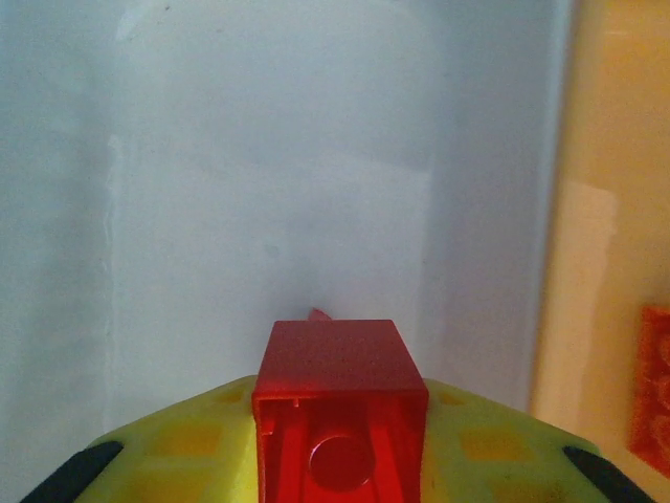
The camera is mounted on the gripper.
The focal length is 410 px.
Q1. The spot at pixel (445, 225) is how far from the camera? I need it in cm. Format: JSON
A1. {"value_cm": 16.7}

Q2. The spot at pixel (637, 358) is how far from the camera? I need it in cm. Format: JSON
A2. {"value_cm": 17.0}

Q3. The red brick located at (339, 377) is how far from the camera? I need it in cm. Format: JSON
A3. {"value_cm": 7.5}

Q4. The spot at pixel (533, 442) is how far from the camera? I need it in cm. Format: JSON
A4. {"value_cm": 6.3}

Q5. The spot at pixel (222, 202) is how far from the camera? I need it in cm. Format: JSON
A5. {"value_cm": 16.5}

